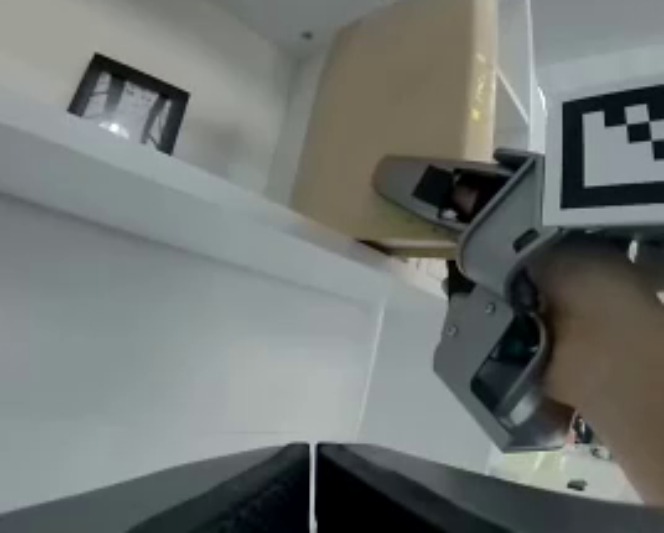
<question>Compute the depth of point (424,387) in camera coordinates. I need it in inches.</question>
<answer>Approximately 23.4 in.</answer>
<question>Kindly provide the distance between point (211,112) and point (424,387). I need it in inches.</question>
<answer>Approximately 20.5 in.</answer>
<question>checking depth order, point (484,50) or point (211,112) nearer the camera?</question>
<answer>Point (484,50).</answer>
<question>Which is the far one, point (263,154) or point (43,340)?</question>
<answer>Point (263,154).</answer>
